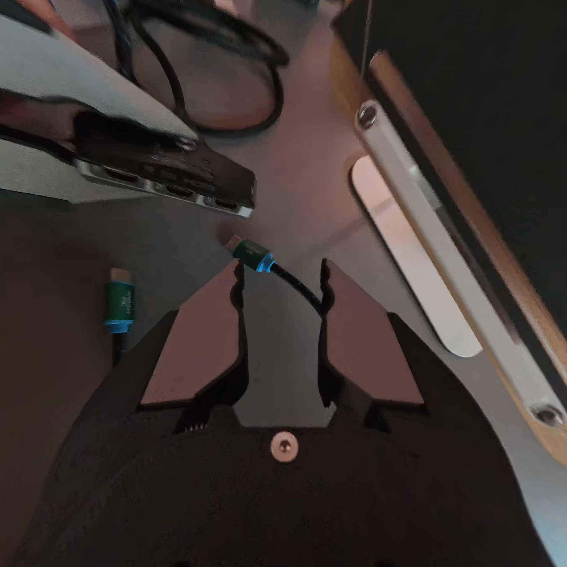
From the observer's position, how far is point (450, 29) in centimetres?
11.6

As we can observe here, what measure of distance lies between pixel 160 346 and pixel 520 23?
19.6 cm

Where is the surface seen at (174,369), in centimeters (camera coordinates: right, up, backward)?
(-3.2, -2.5, -7.0)

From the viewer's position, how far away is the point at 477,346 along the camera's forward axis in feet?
0.76

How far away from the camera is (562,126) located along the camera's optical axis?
0.337ft

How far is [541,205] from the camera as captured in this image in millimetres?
112

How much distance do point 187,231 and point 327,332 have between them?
0.501 feet

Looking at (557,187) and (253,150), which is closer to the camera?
(557,187)

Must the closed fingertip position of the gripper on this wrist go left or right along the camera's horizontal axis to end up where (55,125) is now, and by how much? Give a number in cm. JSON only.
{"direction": "left", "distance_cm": 17.5}

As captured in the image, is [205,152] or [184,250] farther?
[184,250]

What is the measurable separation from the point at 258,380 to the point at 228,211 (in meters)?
0.12

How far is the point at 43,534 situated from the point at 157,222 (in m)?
0.18

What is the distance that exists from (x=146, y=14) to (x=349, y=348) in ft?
0.99

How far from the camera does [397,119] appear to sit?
0.14m

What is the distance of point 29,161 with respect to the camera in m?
0.12

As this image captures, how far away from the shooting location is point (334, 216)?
0.753ft

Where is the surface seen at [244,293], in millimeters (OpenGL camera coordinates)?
(-31, -8, -191)

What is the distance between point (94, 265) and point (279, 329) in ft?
0.46

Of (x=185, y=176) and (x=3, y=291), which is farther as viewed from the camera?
(x=3, y=291)

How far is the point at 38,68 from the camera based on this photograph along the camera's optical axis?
0.10 m

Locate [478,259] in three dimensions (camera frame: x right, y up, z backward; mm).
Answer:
(108, 13, -131)

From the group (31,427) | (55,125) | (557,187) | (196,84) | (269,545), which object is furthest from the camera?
(196,84)

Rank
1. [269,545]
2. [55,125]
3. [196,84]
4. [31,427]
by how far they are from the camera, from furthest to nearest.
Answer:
[196,84]
[55,125]
[31,427]
[269,545]

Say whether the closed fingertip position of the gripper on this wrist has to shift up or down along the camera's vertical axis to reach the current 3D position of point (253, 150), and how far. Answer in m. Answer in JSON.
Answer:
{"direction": "up", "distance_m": 0.111}

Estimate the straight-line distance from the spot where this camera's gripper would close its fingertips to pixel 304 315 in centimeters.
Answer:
6.5

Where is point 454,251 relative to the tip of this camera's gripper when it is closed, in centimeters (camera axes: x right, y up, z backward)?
(9.4, 0.4, 2.3)

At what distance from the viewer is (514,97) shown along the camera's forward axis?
0.357 feet
